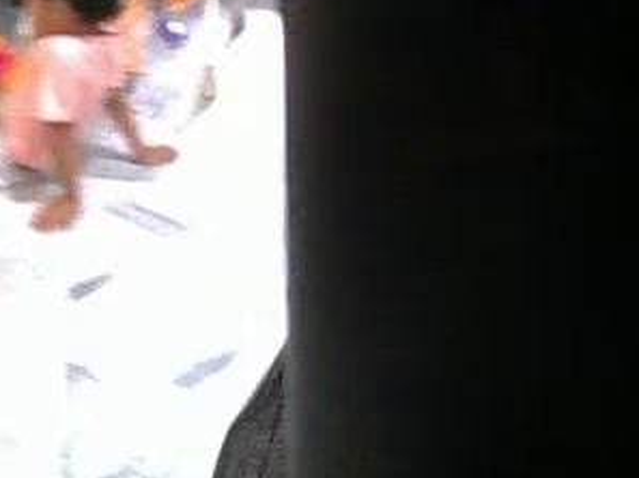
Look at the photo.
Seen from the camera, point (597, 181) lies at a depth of 2.5 inches.
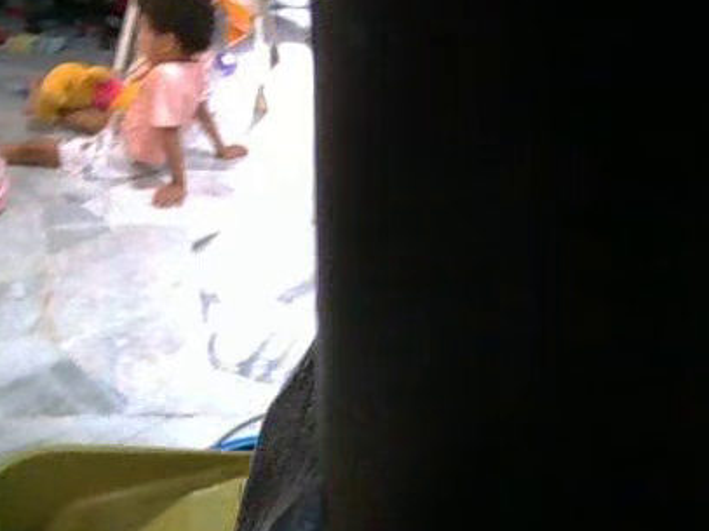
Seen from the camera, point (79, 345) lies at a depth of 50.8 inches.
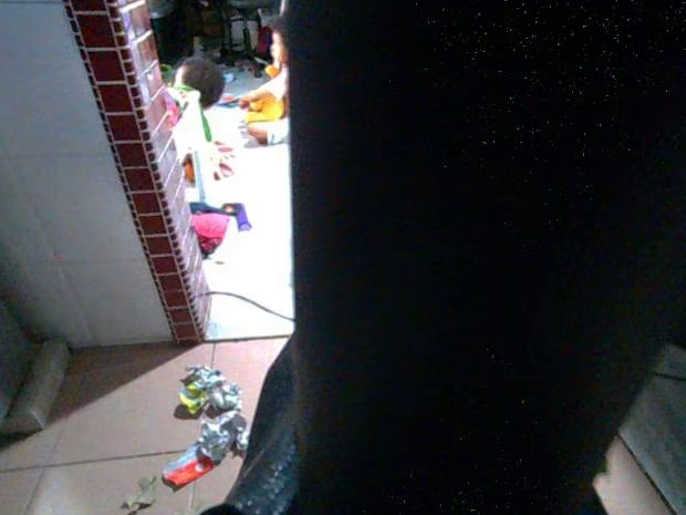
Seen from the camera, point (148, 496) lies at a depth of 31.6 inches.
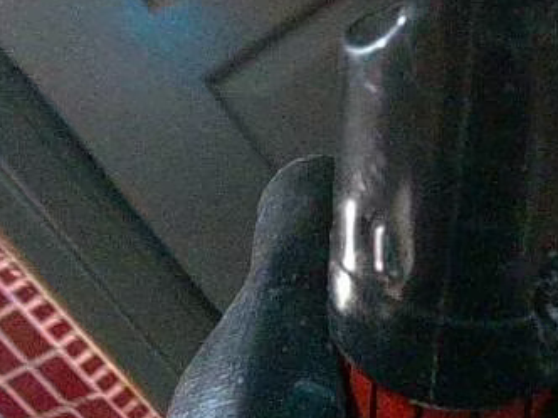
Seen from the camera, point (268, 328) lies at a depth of 2.6 inches.
